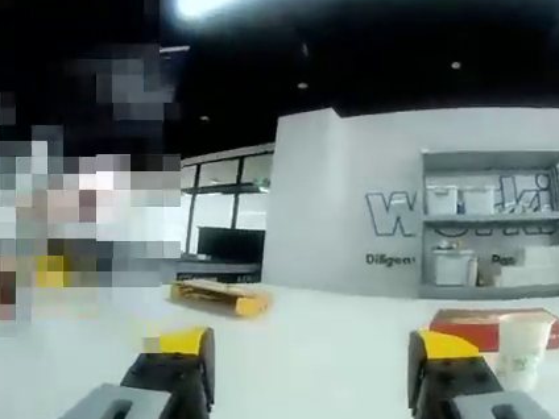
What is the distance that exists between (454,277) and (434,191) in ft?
2.282

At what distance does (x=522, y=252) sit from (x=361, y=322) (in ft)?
6.271

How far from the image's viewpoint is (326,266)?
2.747m

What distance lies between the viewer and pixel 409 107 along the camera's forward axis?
8.859 feet

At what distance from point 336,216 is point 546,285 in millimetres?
2141

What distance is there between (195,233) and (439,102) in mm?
4157

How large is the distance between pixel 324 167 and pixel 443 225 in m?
1.360

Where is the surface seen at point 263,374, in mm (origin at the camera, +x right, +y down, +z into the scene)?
(-25, 196, 290)

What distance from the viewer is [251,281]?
314.1 cm

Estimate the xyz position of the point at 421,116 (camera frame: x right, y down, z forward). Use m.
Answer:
(1.541, -1.032, 2.665)

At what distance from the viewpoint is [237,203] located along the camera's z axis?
14.162 feet

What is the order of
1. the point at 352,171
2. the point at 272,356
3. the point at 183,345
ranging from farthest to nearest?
1. the point at 352,171
2. the point at 272,356
3. the point at 183,345

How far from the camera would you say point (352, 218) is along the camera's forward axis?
2855mm

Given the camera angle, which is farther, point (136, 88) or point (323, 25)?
point (323, 25)

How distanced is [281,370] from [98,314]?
33.8 cm

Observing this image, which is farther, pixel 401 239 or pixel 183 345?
pixel 401 239

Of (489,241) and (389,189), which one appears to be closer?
(489,241)

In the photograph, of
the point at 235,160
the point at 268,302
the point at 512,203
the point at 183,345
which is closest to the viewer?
the point at 183,345

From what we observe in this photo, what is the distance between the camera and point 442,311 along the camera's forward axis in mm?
468

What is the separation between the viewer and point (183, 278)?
2.311m

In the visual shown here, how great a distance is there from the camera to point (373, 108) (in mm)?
2911

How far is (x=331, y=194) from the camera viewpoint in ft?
9.285

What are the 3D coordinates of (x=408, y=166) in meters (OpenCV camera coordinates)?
(1.325, -0.445, 2.651)
